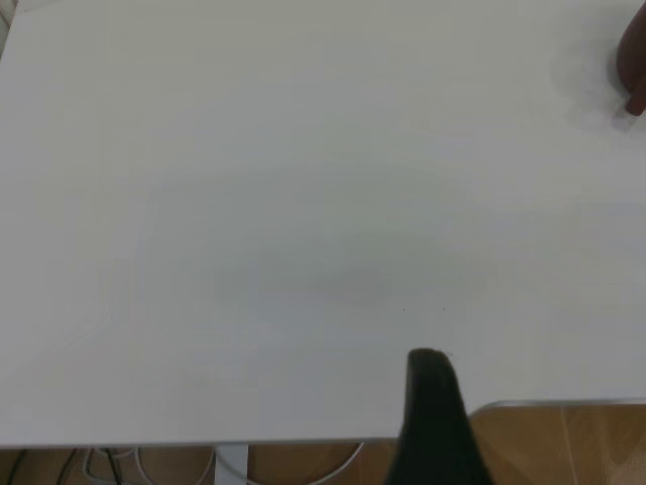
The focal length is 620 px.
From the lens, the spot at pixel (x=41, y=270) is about 50.5 cm away.
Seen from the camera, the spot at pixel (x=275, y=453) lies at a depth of 118.7 cm.
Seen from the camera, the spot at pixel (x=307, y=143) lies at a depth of 55.3 cm.
